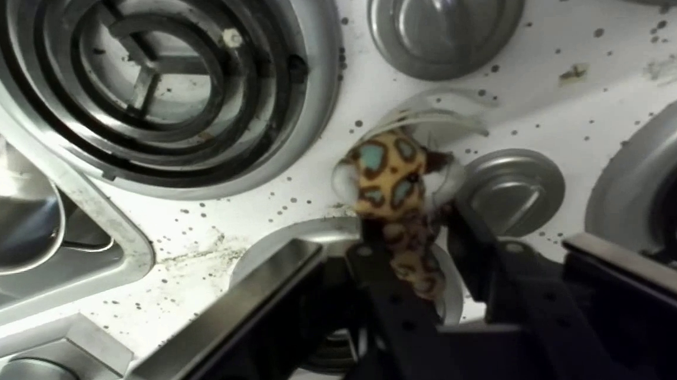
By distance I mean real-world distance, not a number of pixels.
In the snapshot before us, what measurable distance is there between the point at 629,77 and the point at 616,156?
0.04 m

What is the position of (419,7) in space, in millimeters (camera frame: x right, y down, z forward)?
(27, -61, 142)

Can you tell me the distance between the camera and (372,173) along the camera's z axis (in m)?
0.14

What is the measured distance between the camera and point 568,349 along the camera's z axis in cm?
8.1

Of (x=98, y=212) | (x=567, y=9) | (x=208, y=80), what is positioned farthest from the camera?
(x=98, y=212)

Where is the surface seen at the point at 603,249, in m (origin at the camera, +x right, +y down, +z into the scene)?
(0.074, 0.017, 0.119)

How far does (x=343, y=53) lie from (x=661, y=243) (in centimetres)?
17.2

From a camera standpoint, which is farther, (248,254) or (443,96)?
(248,254)

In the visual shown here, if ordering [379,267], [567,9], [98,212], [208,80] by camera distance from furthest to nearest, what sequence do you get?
[98,212], [208,80], [567,9], [379,267]

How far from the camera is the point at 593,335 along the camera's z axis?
84 mm

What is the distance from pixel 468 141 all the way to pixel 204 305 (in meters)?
0.18

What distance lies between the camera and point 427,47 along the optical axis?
5.93 inches

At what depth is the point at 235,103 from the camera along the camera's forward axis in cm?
16.9

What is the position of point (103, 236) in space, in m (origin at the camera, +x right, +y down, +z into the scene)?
(-0.128, 0.025, 0.238)

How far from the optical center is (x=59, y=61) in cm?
16.2

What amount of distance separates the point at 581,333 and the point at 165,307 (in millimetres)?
245

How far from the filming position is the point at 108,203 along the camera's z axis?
216mm

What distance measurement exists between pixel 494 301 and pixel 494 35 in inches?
3.61

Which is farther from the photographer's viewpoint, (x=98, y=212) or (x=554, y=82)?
(x=98, y=212)

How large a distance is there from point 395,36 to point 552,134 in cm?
8.1

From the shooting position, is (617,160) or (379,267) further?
(617,160)

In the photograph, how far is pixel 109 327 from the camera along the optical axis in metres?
0.29

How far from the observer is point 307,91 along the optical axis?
162mm
